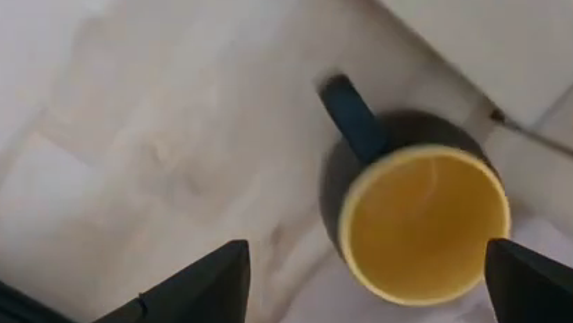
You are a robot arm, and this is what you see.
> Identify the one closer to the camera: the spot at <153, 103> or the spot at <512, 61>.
the spot at <512, 61>
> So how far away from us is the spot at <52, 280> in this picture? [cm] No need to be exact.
approximately 35 cm
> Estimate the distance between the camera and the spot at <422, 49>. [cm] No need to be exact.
approximately 31 cm
